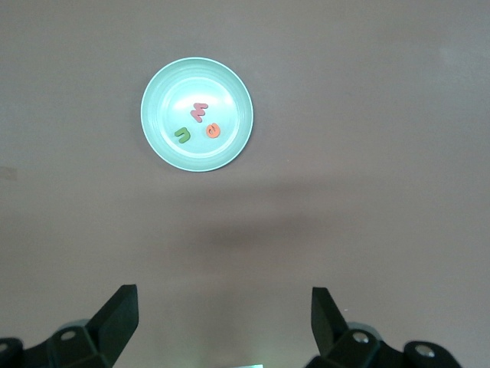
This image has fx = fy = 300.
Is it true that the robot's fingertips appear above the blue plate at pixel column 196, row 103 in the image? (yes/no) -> No.
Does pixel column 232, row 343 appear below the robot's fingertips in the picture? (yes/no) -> Yes.
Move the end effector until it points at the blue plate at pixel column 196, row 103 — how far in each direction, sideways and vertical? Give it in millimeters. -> 78 to the left / 163 up
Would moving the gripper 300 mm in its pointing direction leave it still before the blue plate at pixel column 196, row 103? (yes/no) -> Yes.
